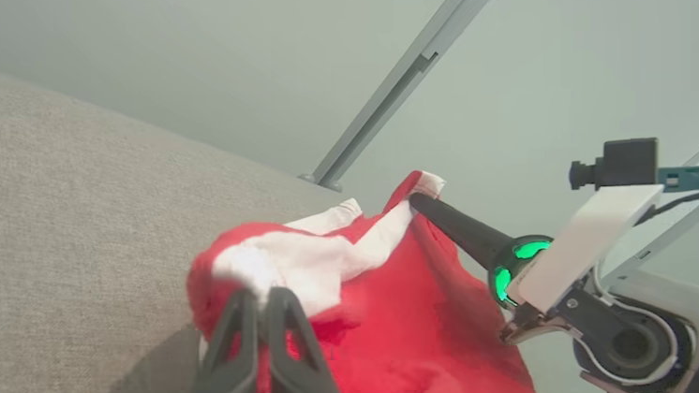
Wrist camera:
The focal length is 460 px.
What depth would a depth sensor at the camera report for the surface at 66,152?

21.8 centimetres

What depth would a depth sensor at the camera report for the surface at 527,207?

115.0 centimetres

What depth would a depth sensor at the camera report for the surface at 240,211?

28.2 centimetres

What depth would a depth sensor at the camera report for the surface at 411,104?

81.6 centimetres

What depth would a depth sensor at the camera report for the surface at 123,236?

19.0 centimetres

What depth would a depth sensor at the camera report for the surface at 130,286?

17.0 centimetres

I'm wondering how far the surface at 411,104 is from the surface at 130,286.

69.6 centimetres

